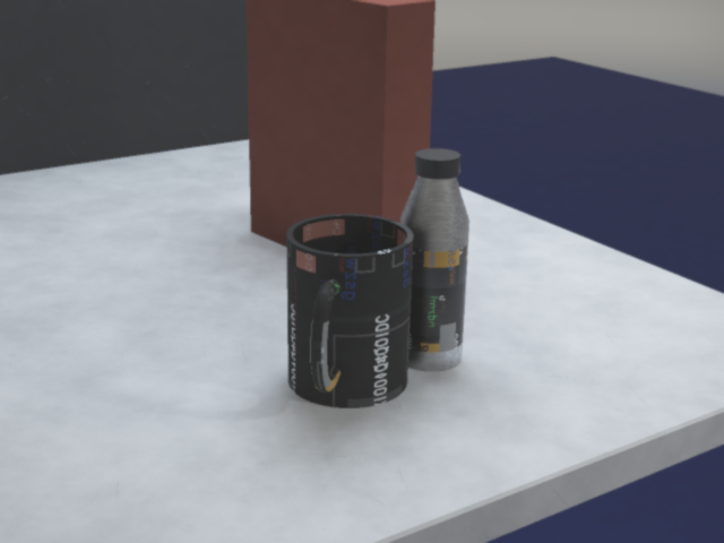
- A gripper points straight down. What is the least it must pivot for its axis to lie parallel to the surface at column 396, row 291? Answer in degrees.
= 0
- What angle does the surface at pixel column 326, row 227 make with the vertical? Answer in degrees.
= 0
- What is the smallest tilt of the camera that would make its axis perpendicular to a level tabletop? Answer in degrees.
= 69
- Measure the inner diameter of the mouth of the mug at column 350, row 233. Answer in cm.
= 7
